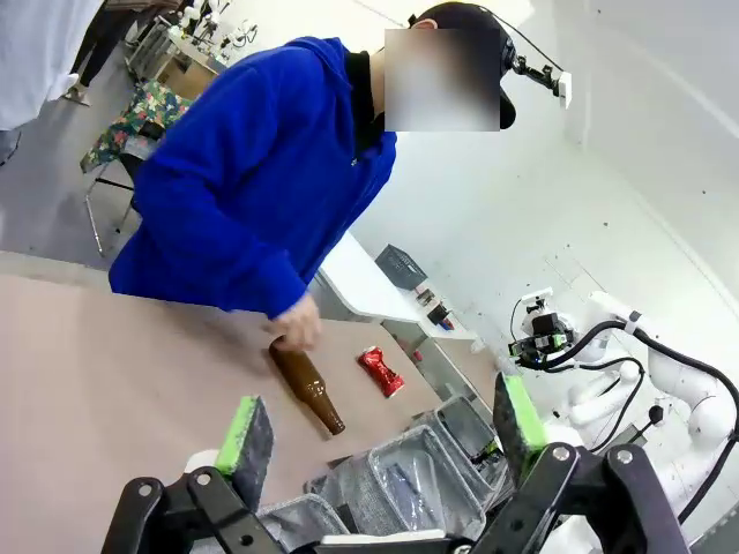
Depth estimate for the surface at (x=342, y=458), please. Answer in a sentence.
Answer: The camera depth at the surface at (x=342, y=458) is 63.7 cm.
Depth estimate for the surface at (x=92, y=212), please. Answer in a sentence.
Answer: The camera depth at the surface at (x=92, y=212) is 196.6 cm.
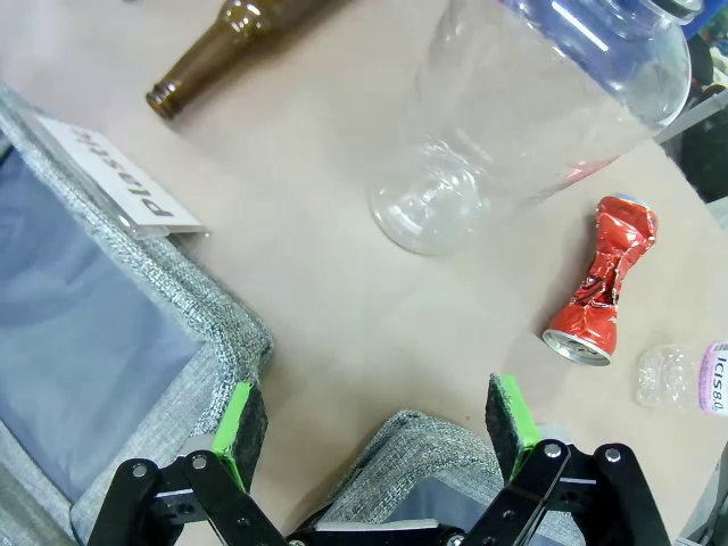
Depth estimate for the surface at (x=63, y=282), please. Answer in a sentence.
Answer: The camera depth at the surface at (x=63, y=282) is 22.0 cm.
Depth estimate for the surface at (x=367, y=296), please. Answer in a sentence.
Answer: The camera depth at the surface at (x=367, y=296) is 25.8 cm.
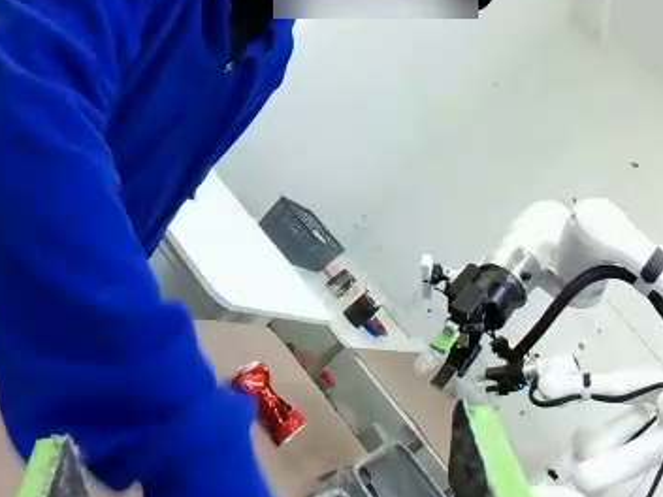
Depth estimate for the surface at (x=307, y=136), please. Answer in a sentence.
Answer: The camera depth at the surface at (x=307, y=136) is 332.9 cm.
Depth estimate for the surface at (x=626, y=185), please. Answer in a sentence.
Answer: The camera depth at the surface at (x=626, y=185) is 336.5 cm.
